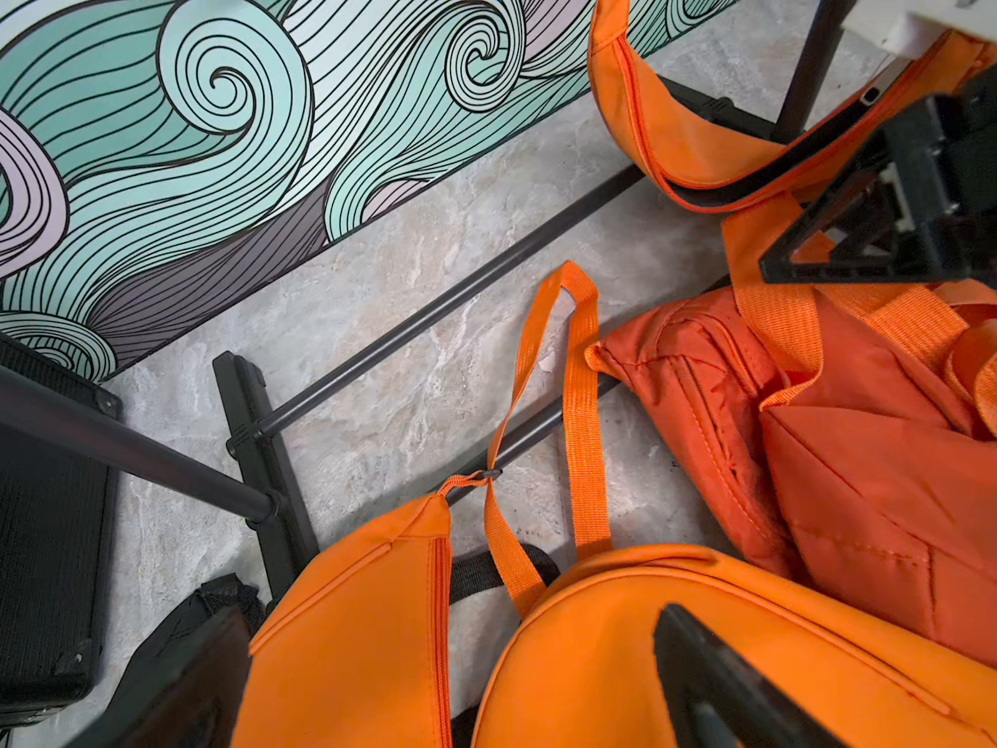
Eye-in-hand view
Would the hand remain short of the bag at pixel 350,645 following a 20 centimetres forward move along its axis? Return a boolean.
False
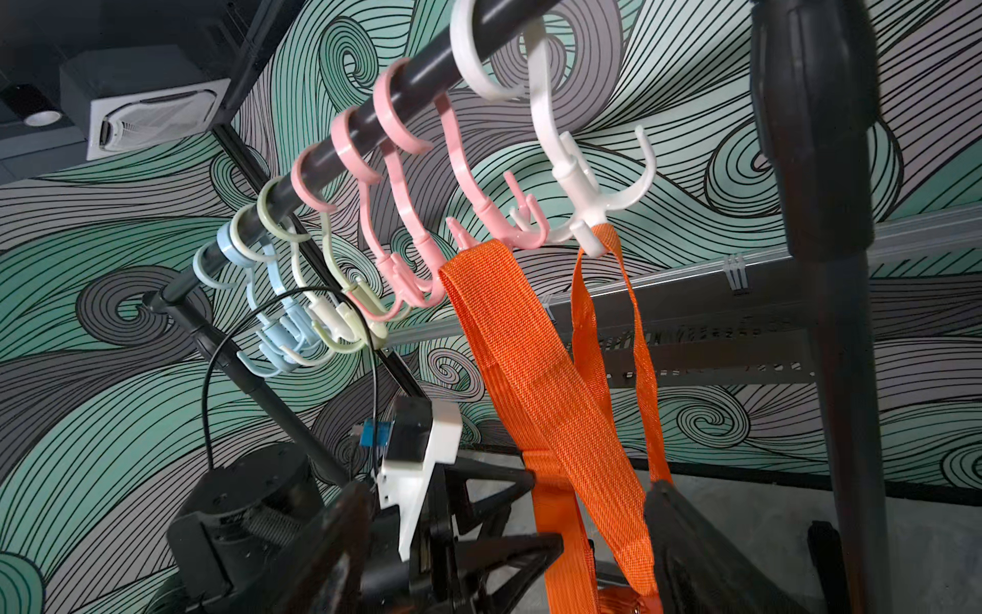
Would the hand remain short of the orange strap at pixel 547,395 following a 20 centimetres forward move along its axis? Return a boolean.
False
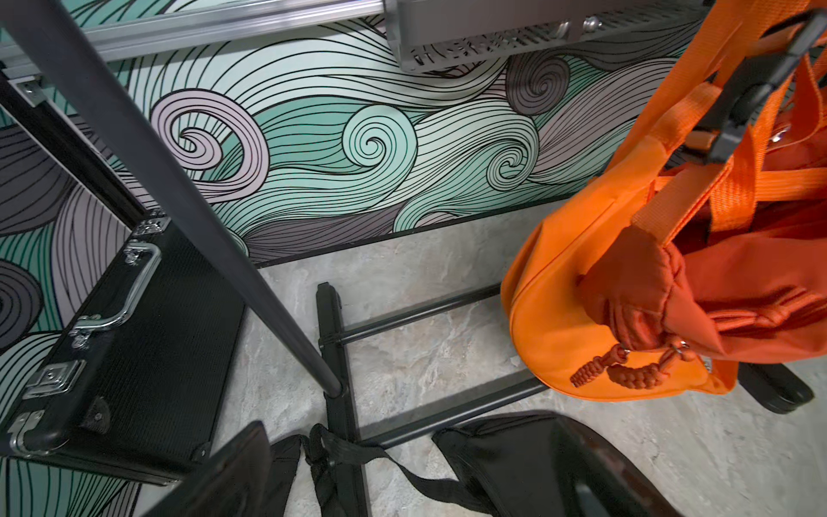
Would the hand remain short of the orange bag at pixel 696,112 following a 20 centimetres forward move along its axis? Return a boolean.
False
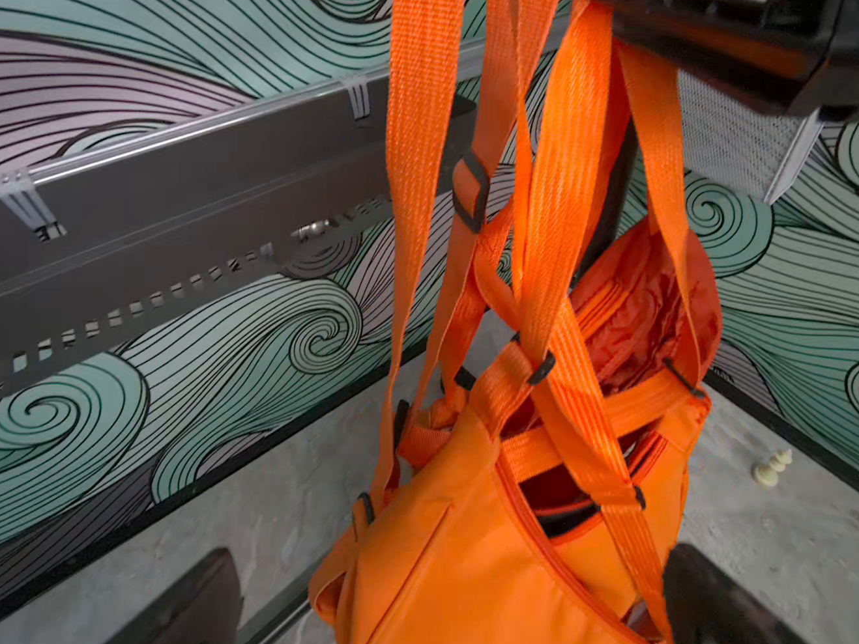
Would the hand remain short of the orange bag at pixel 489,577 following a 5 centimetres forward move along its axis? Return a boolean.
True
